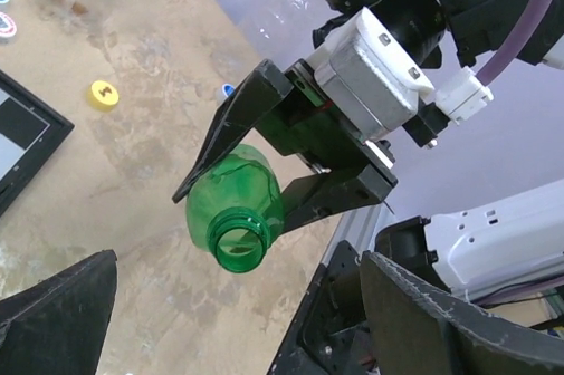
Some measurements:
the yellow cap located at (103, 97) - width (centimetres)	2.8
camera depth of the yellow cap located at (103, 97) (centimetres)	42.7
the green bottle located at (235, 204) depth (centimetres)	23.1
